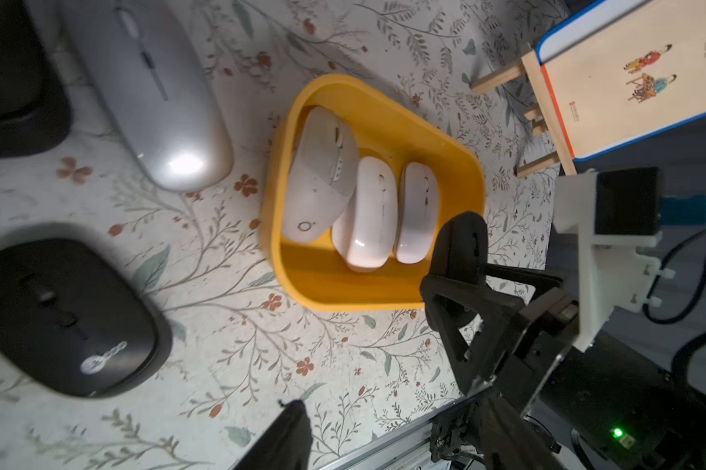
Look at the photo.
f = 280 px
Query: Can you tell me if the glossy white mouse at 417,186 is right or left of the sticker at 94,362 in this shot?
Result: Right.
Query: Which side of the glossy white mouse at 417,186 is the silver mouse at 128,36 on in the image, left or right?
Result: Left.
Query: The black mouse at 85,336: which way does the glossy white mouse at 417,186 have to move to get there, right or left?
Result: Left.
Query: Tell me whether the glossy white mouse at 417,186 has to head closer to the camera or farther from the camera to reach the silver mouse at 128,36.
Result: Closer.
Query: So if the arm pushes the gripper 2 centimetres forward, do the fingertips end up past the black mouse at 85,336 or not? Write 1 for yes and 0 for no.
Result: 0
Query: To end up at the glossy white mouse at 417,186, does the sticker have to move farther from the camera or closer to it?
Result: Farther.
